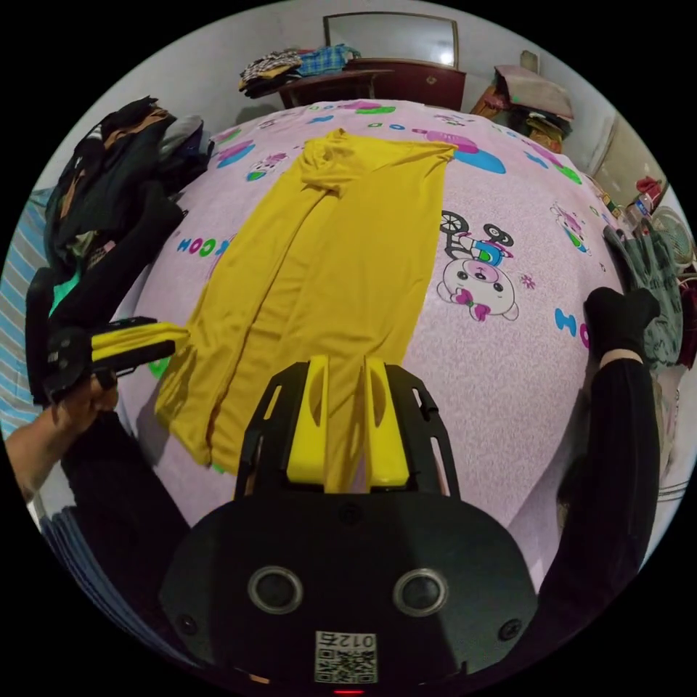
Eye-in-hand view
When the spot at <189, 462> and the spot at <190, 292> are compared by distance to the camera, the closer is the spot at <189, 462>.
When the spot at <393, 279> and the spot at <228, 250> are compared by distance to the camera, the closer is the spot at <393, 279>.
When the spot at <504, 394> and the spot at <222, 323> are compared by distance to the camera, the closer is the spot at <504, 394>.
The distance from the camera to the spot at <518, 328> is 0.17 meters.
The segment joining the spot at <518, 328> and the spot at <222, 323> has a length of 0.34 meters.
Straight-line distance, the spot at <504, 394> to the spot at <228, 250>: 0.38 meters.
